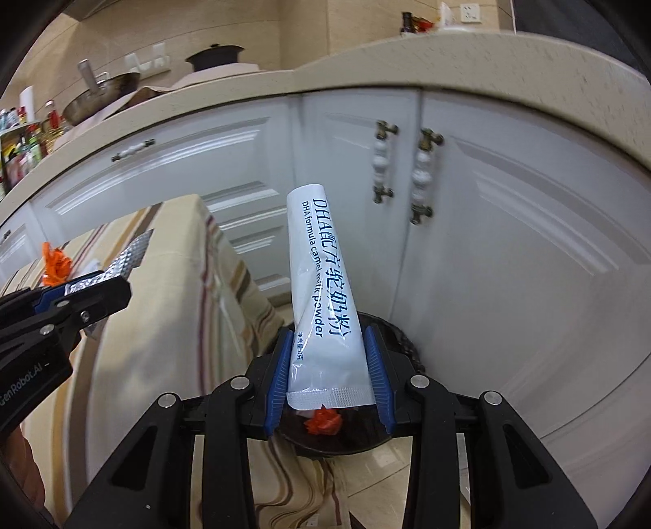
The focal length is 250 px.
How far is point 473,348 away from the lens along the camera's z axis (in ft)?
0.905

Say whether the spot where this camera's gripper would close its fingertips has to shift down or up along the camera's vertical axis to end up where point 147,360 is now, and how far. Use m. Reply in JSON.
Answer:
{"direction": "down", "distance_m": 0.028}

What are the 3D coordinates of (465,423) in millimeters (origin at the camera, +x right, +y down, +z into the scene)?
(44, 49, 61)

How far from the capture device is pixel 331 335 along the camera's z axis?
0.110 metres

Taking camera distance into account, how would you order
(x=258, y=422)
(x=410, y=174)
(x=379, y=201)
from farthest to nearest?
1. (x=379, y=201)
2. (x=410, y=174)
3. (x=258, y=422)

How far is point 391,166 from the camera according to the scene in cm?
31.5

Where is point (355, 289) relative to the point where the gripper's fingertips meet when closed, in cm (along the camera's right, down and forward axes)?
(6.3, 0.2, 45.7)

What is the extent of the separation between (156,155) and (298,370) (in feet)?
1.952

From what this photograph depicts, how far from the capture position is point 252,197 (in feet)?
2.022

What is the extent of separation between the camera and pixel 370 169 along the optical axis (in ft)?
1.208

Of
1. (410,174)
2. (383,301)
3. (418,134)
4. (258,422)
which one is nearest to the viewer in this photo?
(258,422)

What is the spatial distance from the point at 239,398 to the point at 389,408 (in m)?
0.048

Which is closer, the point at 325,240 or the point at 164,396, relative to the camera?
the point at 164,396

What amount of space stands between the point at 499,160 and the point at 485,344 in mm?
212

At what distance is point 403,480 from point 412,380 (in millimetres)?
663

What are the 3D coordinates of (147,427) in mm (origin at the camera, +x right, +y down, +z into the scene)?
(-53, 45, 48)

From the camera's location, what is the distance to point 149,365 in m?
0.138

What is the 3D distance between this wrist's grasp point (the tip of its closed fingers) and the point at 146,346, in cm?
14.5

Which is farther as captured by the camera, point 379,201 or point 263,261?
point 263,261

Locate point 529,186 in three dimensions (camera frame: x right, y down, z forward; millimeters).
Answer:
(173, -75, 154)

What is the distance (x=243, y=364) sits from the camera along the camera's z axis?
0.308 metres

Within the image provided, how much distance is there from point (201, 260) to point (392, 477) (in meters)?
0.672

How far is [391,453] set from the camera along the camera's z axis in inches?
20.84

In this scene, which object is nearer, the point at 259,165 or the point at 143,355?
the point at 143,355

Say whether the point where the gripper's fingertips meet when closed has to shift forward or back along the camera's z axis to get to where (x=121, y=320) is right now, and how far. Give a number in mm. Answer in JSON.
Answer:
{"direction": "forward", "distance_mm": 38}

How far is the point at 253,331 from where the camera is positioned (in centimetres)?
42.2

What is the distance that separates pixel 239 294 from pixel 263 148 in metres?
0.356
